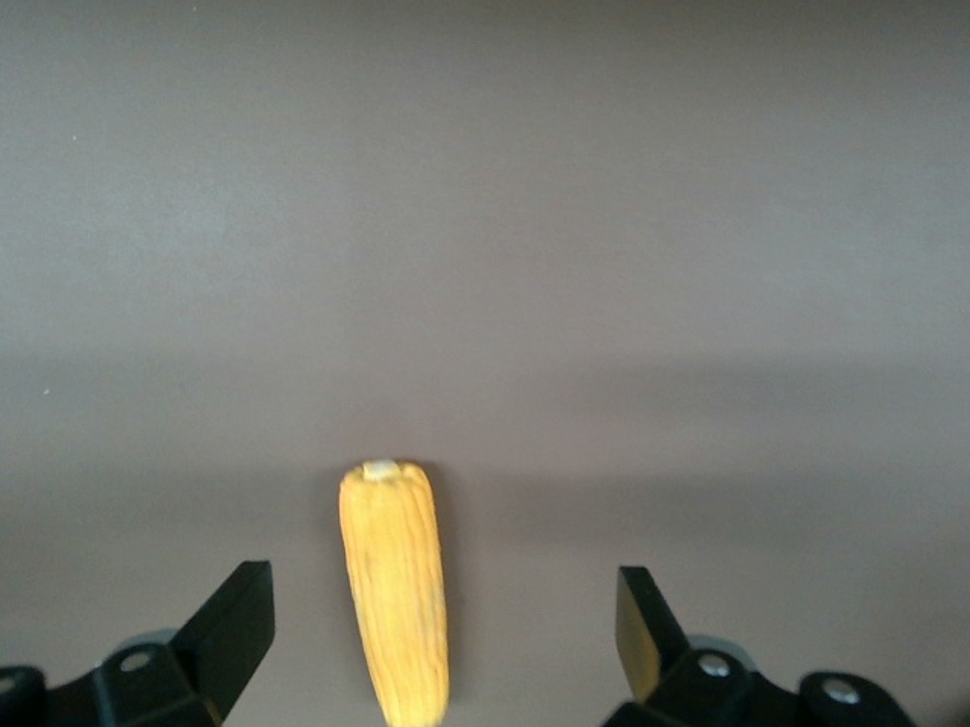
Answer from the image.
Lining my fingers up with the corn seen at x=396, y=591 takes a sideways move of 3.7 centimeters left.
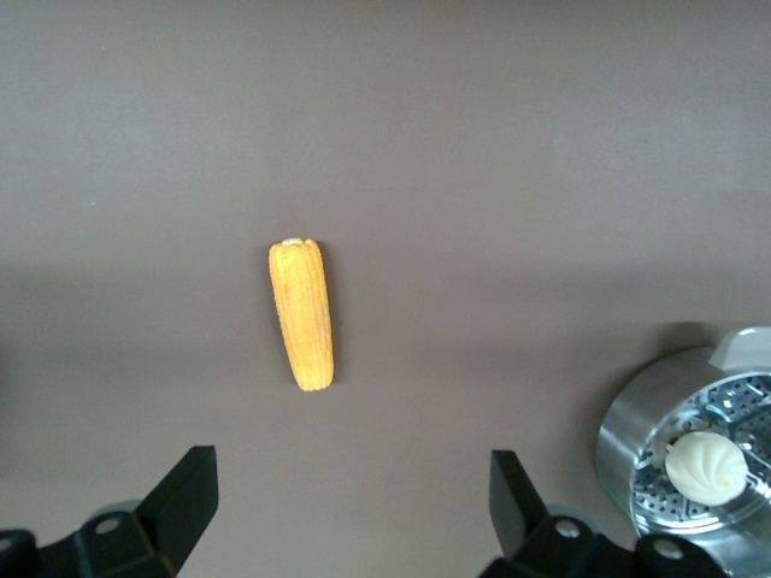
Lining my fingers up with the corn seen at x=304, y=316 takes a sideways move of 6.8 centimeters left.
